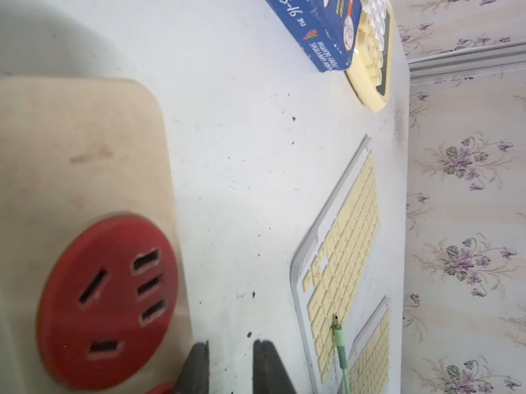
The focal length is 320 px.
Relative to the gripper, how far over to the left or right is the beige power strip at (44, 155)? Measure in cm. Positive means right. -3.9
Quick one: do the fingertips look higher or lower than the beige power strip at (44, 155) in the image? lower
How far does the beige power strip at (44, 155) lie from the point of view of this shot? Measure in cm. 6.6
